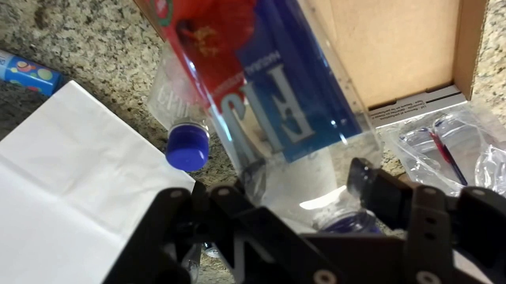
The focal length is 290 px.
Determine the distance from the shallow cardboard tray at 395,51 to the blue cap at 187,148. (in inches) Answer in JSON.
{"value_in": 12.3}
Tell me how wide the blue cap at 187,148 is. (in inches) Answer in JSON.
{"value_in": 1.2}
Check which of the blue cap at 187,148 and the shallow cardboard tray at 395,51 is farther from the camera. Answer in JSON.
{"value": "shallow cardboard tray"}
